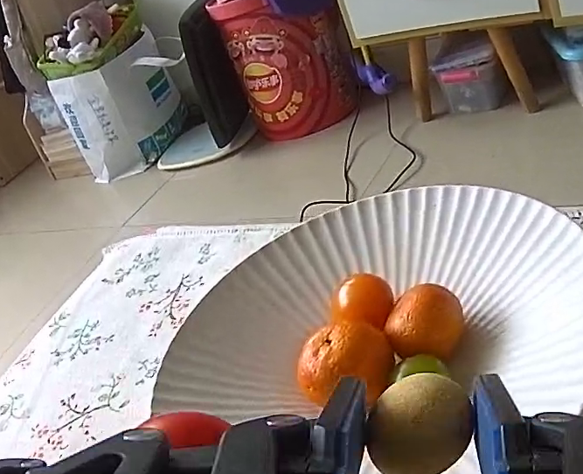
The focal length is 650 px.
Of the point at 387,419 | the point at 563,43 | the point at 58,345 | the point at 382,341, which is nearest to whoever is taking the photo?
the point at 387,419

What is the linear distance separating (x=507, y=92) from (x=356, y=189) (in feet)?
1.195

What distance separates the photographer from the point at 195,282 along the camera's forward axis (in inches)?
17.55

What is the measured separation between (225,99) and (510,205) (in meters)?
1.222

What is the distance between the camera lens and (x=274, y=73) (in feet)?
4.534

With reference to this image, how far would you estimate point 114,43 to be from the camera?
1.542 m

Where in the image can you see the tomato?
(185, 428)

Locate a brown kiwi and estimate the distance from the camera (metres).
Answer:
[421, 428], 0.128 metres

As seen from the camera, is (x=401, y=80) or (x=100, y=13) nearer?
(x=401, y=80)

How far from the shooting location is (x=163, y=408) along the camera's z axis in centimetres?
28.8

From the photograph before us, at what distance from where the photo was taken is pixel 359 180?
119.1cm

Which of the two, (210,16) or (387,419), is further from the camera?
(210,16)

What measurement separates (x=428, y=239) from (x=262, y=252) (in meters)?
0.092

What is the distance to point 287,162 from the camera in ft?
4.510

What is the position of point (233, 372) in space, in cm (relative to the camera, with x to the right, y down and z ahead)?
(-2.9, 6.5, 31.4)

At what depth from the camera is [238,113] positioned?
150.1cm

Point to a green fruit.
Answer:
(421, 366)

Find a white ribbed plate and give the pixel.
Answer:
(511, 258)

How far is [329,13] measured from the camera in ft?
4.521

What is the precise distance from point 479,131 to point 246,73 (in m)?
0.538

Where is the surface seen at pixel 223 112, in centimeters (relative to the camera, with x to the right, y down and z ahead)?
(-15.9, -28.0, 146.1)
